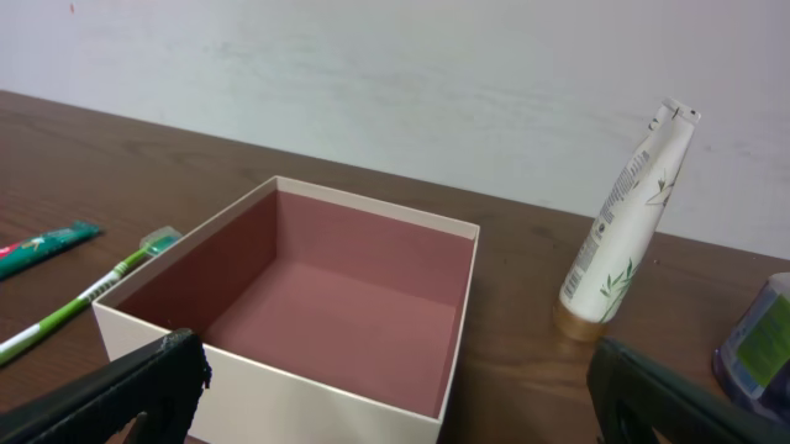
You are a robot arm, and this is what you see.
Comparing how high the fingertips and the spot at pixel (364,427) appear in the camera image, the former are higher.
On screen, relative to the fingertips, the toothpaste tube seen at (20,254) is higher.
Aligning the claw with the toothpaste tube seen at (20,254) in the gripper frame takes 0.318 metres left and 0.096 metres down.
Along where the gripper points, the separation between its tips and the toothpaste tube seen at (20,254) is 0.221 metres.
